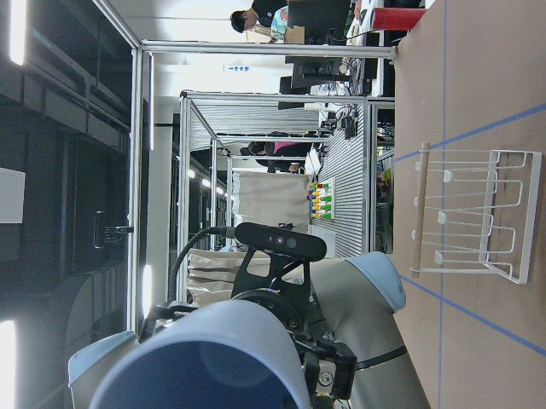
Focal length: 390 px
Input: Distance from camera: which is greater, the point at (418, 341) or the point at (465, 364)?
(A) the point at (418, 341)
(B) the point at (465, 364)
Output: A
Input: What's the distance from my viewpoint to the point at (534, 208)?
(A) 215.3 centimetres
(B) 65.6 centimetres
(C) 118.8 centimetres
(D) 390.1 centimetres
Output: B
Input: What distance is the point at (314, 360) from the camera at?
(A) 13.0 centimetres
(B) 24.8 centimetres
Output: B
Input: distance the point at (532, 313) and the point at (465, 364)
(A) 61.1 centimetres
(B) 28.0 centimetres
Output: B
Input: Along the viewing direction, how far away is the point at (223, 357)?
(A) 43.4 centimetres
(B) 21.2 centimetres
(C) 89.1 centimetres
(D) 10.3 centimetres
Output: B
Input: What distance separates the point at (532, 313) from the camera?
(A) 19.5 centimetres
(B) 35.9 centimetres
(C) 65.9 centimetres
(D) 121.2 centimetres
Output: C
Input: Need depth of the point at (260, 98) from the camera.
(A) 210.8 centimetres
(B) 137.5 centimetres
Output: A
